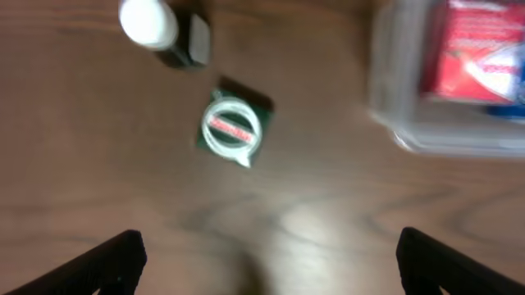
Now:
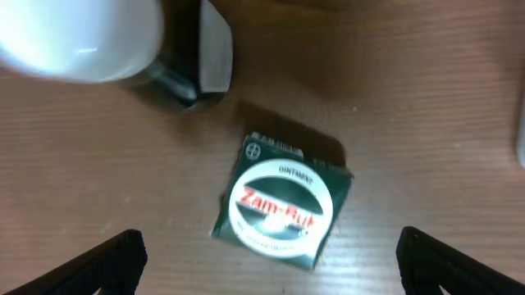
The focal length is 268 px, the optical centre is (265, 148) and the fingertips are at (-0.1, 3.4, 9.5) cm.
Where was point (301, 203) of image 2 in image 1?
[243, 126]
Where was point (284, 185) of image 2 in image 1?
[233, 115]
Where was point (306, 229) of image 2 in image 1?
[245, 141]
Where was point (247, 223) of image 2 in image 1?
[213, 137]
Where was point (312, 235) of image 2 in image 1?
[248, 145]
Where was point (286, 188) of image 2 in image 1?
[235, 117]
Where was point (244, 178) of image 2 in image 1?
[212, 110]
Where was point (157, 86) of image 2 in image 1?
[172, 55]
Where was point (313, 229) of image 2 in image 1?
[249, 141]
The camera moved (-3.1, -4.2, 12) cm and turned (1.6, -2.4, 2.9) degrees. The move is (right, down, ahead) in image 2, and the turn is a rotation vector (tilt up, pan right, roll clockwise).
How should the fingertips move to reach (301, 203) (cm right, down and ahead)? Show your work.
In image 1: (243, 126)
Lens distortion: small
Corrected for the turn = (243, 126) rotated by (-1.6, 2.4, -2.9) degrees = (253, 134)
Disparity in y = 134 - 203 = -69 px
Pixels from centre = 134 - 148 = -14 px
Depth = (focal length * move down - pixels from centre * move ahead) / disparity = (268 * (-4.2) - (-14) * 12) / (-69) = (-1125.6 - (-168)) / (-69) = -957.6 / (-69) = 13.9 cm
Right of the camera = (x - centre x) * depth / focal length = (301 - 265) * 13.9 / 268 = 1.9 cm
Down from the camera = (y - centre y) * depth / focal length = (203 - 148) * 13.9 / 268 = 2.9 cm
Offset = (right, down, depth) - fingertips = (1.9, 2.9, 13.9) - (-0.1, 3.4, 9.5) = (2.0, -0.5, 4.4) cm
Is that point where the fingertips would close? no
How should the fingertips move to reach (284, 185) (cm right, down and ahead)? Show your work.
In image 1: (233, 115)
Lens distortion: small
Corrected for the turn = (233, 115) rotated by (-1.6, 2.4, -2.9) degrees = (243, 124)
Disparity in y = 124 - 185 = -61 px
Pixels from centre = 124 - 148 = -24 px
Depth = (focal length * move down - pixels from centre * move ahead) / disparity = (268 * (-4.2) - (-24) * 12) / (-61) = (-1125.6 - (-288)) / (-61) = -837.6 / (-61) = 13.7 cm
Right of the camera = (x - centre x) * depth / focal length = (284 - 265) * 13.7 / 268 = 1.0 cm
Down from the camera = (y - centre y) * depth / focal length = (185 - 148) * 13.7 / 268 = 1.9 cm
Offset = (right, down, depth) - fingertips = (1.0, 1.9, 13.7) - (-0.1, 3.4, 9.5) = (1.1, -1.5, 4.2) cm
Is that point where the fingertips would close? no
